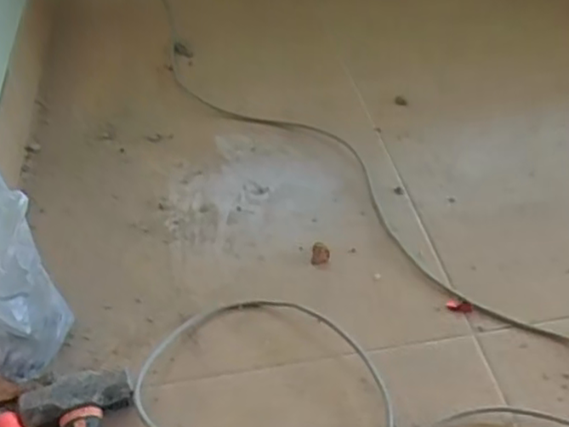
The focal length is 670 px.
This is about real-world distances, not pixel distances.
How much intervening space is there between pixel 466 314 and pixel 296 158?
11.02 inches

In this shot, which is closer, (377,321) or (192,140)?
(377,321)

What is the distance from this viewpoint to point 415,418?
62.1 centimetres

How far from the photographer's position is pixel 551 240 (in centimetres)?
73.4

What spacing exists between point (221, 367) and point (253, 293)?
90 mm

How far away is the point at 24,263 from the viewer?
0.630 metres

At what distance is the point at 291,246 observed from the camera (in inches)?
29.87

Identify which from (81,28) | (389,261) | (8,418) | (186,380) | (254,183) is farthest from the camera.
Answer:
(81,28)

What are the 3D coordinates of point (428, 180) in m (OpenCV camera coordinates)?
(0.168, -0.038, 0.786)

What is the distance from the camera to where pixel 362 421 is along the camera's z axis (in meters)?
0.615

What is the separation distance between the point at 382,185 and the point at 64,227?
379 mm

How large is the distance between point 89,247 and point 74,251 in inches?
0.70

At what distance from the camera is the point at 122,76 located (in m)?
1.030

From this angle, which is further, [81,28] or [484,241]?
[81,28]

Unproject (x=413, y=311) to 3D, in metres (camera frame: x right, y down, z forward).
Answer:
(0.134, 0.101, 0.695)

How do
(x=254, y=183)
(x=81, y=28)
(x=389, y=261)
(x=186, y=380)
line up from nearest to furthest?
(x=186, y=380), (x=389, y=261), (x=254, y=183), (x=81, y=28)

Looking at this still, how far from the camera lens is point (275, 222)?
78.4 cm

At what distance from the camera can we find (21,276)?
2.054 ft

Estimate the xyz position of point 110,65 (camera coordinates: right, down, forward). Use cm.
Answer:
(-27.2, -23.1, 105.6)

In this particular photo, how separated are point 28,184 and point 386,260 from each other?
0.453 meters

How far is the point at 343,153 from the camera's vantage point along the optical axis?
2.727 feet

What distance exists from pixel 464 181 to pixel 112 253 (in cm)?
42.2

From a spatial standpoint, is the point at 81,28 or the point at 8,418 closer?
the point at 8,418
